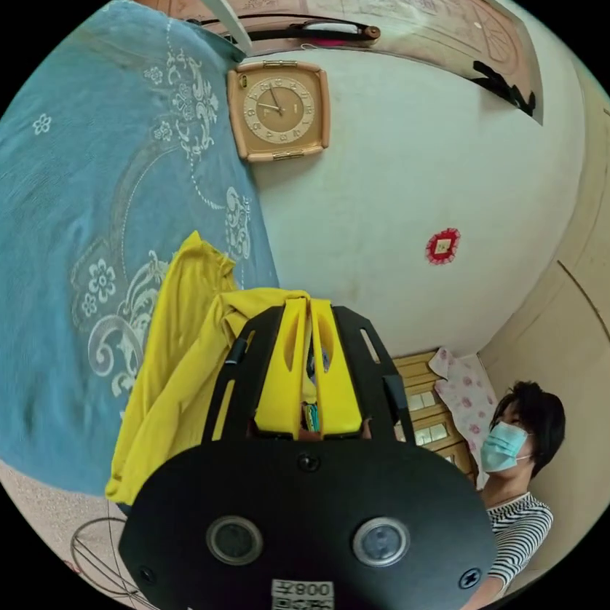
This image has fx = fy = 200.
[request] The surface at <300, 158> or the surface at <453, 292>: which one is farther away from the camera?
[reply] The farther one is the surface at <453, 292>.
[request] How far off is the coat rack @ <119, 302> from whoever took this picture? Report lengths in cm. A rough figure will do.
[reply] I don't see a coat rack.
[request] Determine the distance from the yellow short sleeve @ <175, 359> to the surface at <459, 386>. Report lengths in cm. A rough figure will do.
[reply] Just about 274 centimetres.
